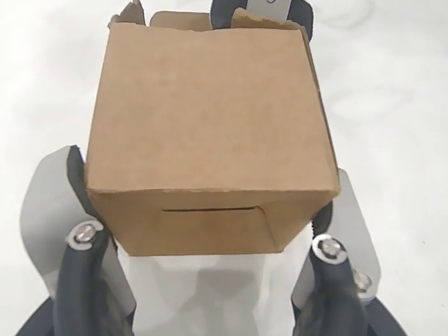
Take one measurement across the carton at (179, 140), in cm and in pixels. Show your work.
Physical span ≈ 7.6 cm
Endpoints: (89, 140), (331, 140)
Span in the image = 331 - 89 = 242 px
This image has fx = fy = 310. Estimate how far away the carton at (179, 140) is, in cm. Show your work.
Depth = focal length * physical span / span in the image = 310 * 7.6 / 242 = 9.7 cm
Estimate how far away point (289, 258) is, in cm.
16.2
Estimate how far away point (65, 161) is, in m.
0.101
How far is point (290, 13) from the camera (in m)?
0.167
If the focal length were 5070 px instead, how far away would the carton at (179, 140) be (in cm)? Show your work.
Depth = focal length * physical span / span in the image = 5070 * 7.6 / 242 = 159.2 cm
